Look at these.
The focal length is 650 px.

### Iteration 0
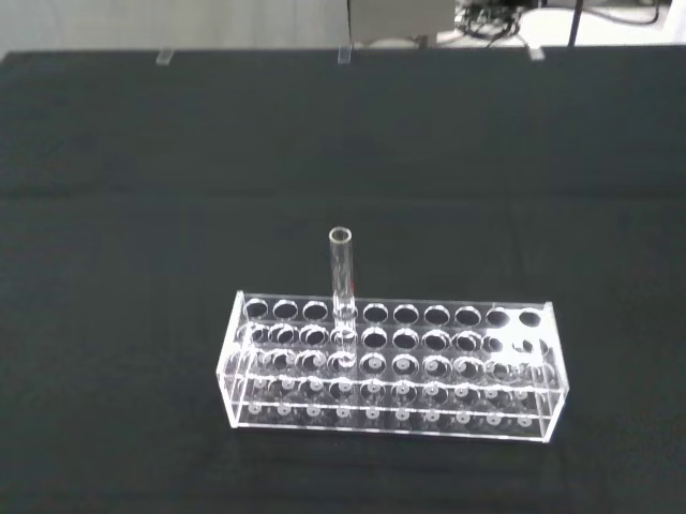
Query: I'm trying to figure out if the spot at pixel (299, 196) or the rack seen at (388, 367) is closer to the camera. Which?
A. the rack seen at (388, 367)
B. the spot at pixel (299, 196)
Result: A.
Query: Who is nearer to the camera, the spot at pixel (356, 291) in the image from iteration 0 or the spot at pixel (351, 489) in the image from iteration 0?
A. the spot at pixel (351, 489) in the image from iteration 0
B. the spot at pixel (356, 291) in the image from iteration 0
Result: A.

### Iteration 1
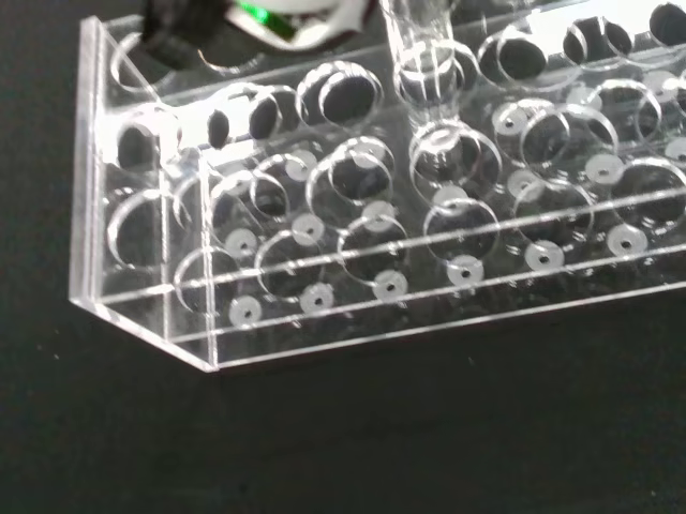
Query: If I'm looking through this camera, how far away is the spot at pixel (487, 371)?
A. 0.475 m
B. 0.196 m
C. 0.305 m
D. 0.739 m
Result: B.
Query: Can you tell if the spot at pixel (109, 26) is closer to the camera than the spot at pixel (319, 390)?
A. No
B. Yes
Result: B.
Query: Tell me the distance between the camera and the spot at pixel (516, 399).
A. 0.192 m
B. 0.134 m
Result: A.
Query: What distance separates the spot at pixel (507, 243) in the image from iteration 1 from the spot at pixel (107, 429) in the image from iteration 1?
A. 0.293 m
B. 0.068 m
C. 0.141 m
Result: C.
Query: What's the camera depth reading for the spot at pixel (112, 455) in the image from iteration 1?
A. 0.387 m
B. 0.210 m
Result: B.
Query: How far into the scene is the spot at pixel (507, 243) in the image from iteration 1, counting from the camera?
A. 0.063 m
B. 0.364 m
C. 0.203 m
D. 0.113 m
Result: C.
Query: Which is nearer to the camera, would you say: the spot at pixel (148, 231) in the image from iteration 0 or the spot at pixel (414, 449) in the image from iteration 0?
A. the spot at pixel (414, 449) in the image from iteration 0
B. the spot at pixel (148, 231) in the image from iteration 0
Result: A.
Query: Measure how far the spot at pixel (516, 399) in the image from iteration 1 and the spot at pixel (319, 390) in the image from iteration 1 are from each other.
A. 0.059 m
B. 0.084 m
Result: A.
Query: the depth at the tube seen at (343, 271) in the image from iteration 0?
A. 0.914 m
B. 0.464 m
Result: B.
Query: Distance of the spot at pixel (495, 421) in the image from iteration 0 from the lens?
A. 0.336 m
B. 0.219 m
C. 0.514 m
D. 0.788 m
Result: C.
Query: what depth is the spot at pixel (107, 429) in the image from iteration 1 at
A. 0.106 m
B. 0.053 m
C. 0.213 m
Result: C.
